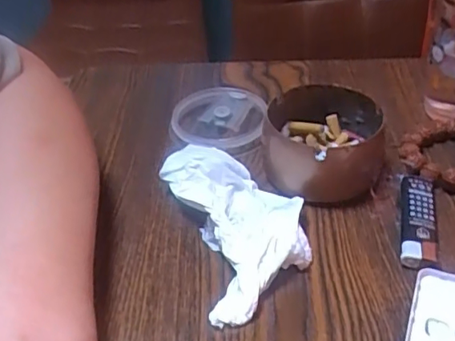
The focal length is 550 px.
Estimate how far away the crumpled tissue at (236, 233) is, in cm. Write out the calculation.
Endpoints: (189, 144), (250, 320)
Actual size ≈ 12.2 cm
Apparent size = sqrt((250 - 189)^2 + (320 - 144)^2) = 186 px
Distance = focal length * actual size / apparent size = 550 * 12.2 / 186 = 36.1 cm
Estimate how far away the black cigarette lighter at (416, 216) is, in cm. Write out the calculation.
Endpoints: (417, 176), (419, 269)
Actual size ≈ 6.1 cm
Apparent size = sqrt((419 - 417)^2 + (269 - 176)^2) = 93 px
Distance = focal length * actual size / apparent size = 550 * 6.1 / 93 = 36.1 cm
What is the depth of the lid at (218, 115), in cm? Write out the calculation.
Endpoints: (171, 118), (263, 118)
Actual size ≈ 7.6 cm
Apparent size = 263 - 171 = 92 px
Distance = focal length * actual size / apparent size = 550 * 7.6 / 92 = 45.4 cm
